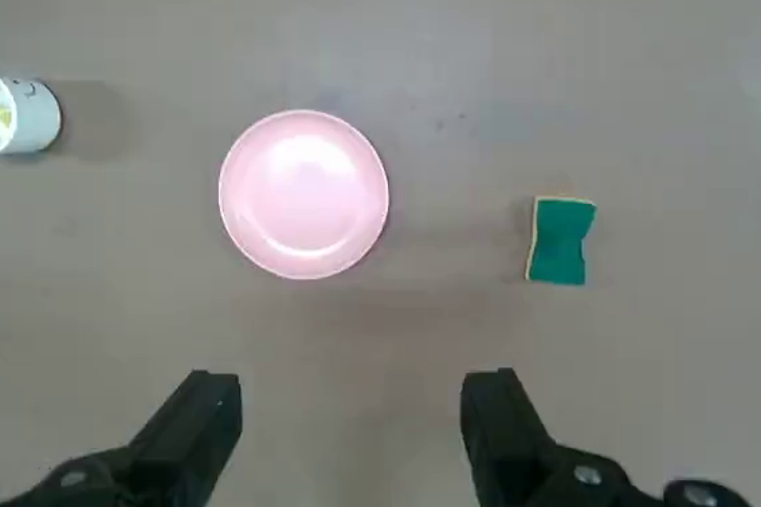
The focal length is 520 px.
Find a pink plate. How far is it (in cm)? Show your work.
Location: (305, 192)
Edges: (219, 194), (388, 194)
Apparent size = 388 − 219 = 169 px
Actual size ≈ 19.9 cm
Distance = focal length × actual size / apparent size = 520 × 19.9 / 169 = 61.2 cm
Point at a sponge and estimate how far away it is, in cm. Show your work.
Location: (561, 219)
Edges: (555, 282), (566, 198)
Apparent size = √((566 − 555)² + (282 − 198)²) = 85 px
Actual size ≈ 10.1 cm
Distance = focal length × actual size / apparent size = 520 × 10.1 / 85 = 61.8 cm
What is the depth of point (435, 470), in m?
0.68
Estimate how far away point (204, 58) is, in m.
0.61
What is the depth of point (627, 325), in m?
0.66
